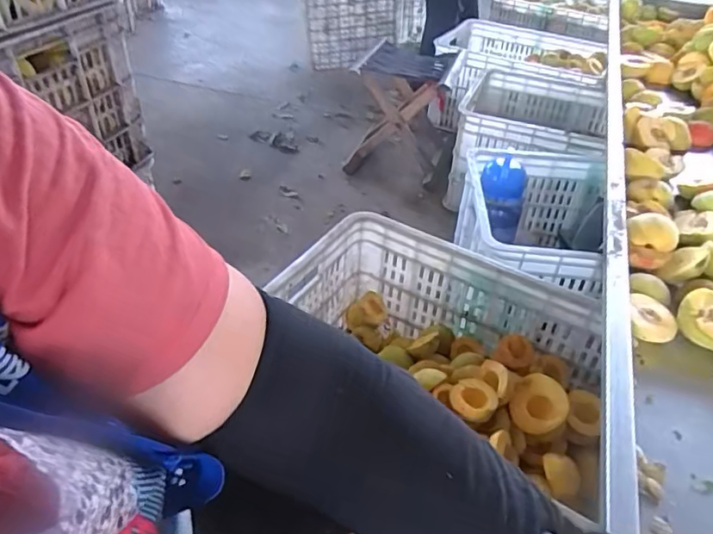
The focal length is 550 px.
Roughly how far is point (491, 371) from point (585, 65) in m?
1.33

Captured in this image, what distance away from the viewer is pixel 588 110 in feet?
5.20

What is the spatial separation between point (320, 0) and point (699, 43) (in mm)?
1365

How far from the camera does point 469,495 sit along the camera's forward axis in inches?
11.35

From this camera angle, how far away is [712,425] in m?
0.50

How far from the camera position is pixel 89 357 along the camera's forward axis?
22.4 centimetres

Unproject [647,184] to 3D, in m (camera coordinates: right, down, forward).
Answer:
(0.408, -0.115, 0.770)

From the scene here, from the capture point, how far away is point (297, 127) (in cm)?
193.3

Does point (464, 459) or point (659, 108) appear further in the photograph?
point (659, 108)

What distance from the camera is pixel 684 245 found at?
2.230 ft

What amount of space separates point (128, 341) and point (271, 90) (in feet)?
7.09

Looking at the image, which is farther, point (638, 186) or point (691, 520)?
point (638, 186)

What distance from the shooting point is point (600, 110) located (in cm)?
156.5

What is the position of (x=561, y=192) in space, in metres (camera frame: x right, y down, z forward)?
(0.459, -0.167, 1.230)

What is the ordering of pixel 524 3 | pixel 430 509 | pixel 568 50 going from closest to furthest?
pixel 430 509
pixel 568 50
pixel 524 3

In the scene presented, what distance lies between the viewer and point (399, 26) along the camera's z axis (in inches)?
105.35

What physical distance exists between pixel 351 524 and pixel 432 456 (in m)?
0.06

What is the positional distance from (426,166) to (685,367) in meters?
1.18

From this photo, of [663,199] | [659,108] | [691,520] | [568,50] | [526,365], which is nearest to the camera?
[691,520]

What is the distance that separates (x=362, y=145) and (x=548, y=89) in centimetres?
57.5

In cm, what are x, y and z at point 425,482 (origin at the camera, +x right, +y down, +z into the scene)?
(3.7, 11.5, 29.4)

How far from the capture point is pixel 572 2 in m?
2.51

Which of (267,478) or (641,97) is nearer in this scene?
(267,478)
